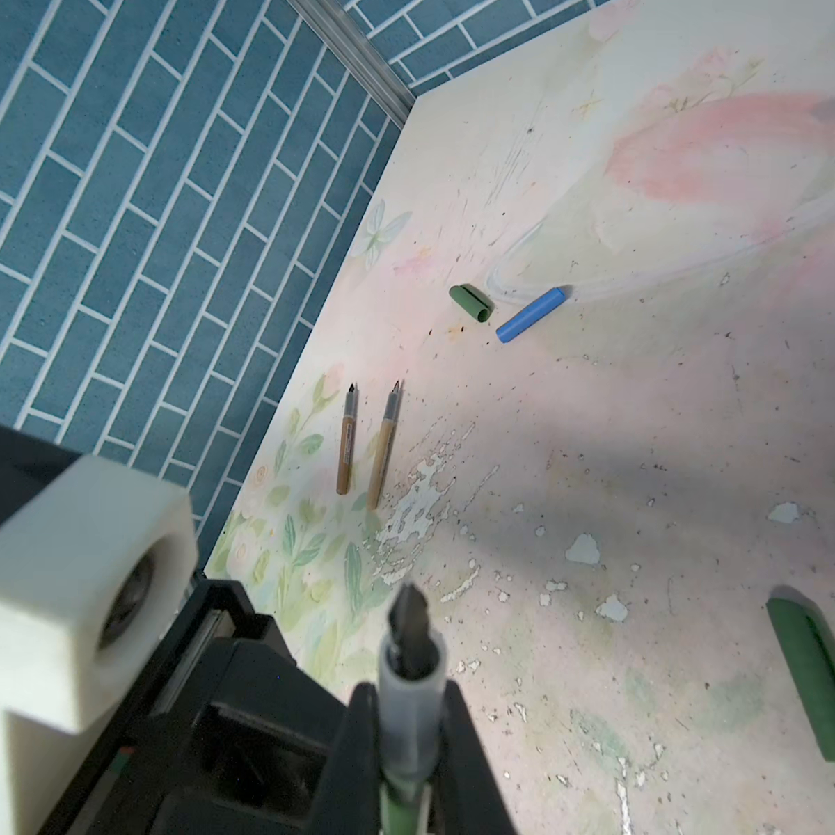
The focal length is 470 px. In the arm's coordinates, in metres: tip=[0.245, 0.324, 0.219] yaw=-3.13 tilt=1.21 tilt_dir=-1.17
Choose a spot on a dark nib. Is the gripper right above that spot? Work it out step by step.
Dark nib: at (412, 621)
Going straight down, the gripper lands at: (710, 735)
Gap right in the picture ≈ 0.025 m (as if seen from straight overhead; perspective puts the point's pixel left of the landing spot)
Gap up in the picture ≈ 0.008 m
Picture right, in the arm's axes = (cos(yaw), sin(yaw)) = (cos(-3.13), sin(-3.13)) = (-1.000, -0.012)
Picture up, in the arm's axes = (-sin(yaw), cos(yaw)) = (0.012, -1.000)
Move = gap right · picture right + gap up · picture up = 0.025 · (-1.000, -0.012) + 0.008 · (0.012, -1.000) = (-0.025, -0.008) m
Target = tip + move = (0.245, 0.324) + (-0.025, -0.008) = (0.220, 0.316) m
Distance to move = √((-0.025)² + (-0.008)²) = 0.026 m
Lined up (within 0.02 m)? 0.026 ≥ 0.02, so no
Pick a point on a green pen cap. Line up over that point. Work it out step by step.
Green pen cap: at (816, 687)
Going straight down, the gripper lands at: (710, 735)
Gap right in the picture ≈ 0.047 m
Gap up in the picture ≈ 0.014 m
Picture right, in the arm's axes = (cos(yaw), sin(yaw)) = (cos(-3.13), sin(-3.13)) = (-1.000, -0.012)
Picture up, in the arm's axes = (-sin(yaw), cos(yaw)) = (0.012, -1.000)
Move = gap right · picture right + gap up · picture up = 0.047 · (-1.000, -0.012) + 0.014 · (0.012, -1.000) = (-0.047, -0.015) m
Target = tip + move = (0.245, 0.324) + (-0.047, -0.015) = (0.198, 0.309) m
Distance to move = √((-0.047)² + (-0.015)²) = 0.049 m
Lined up before moving (within 0.02 m)? 0.049 ≥ 0.02, so no
